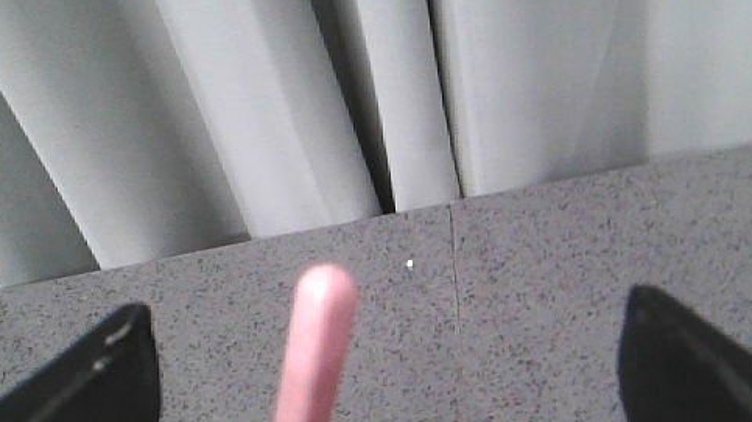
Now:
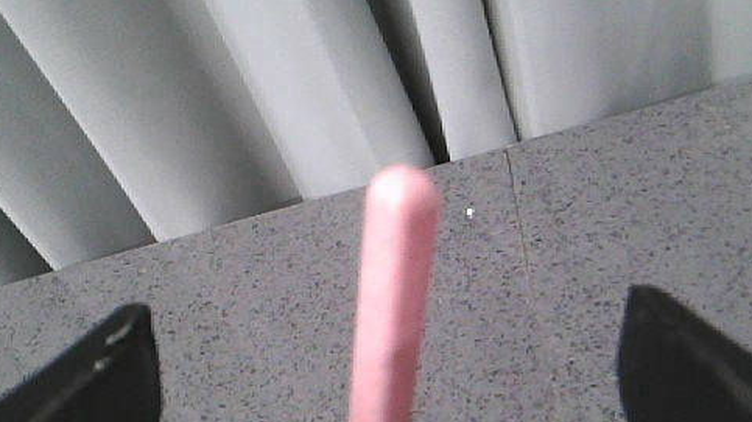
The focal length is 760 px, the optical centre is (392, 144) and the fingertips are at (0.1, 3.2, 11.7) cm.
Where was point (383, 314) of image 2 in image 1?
[301, 386]
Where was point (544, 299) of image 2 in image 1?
[471, 354]
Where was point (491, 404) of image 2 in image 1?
out of view
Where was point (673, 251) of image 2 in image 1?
[594, 316]
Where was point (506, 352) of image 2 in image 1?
[431, 404]
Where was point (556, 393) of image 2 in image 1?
out of view
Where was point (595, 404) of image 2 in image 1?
out of view
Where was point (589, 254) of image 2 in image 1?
[517, 313]
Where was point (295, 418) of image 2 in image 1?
out of view
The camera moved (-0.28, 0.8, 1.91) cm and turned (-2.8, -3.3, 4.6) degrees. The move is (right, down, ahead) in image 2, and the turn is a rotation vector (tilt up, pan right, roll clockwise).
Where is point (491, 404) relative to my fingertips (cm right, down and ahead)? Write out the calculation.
In image 1: out of view, so can't triangulate
Depth by eye ≈ 31.0 cm
Right of the camera = (x − centre x) × depth / focal length = (491 − 392) × 31.0 / 760 = 4.0 cm
Down from the camera = (y − centre y) × depth / focal length = (404 − 144) × 31.0 / 760 = 10.6 cm
Offset = (right, down, depth) − fingertips = (4.0, 10.6, 31.0) − (0.1, 3.2, 11.7) = (3.9, 7.4, 19.3) cm
Is that point where the fingertips would close? no
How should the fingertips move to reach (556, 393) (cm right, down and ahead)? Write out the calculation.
In image 1: out of view, so can't triangulate
Depth by eye ≈ 30.3 cm
Right of the camera = (x − centre x) × depth / focal length = (556 − 392) × 30.3 / 760 = 6.5 cm
Down from the camera = (y − centre y) × depth / focal length = (393 − 144) × 30.3 / 760 = 9.9 cm
Offset = (right, down, depth) − fingertips = (6.5, 9.9, 30.3) − (0.1, 3.2, 11.7) = (6.4, 6.7, 18.6) cm
Is that point where the fingertips would close? no
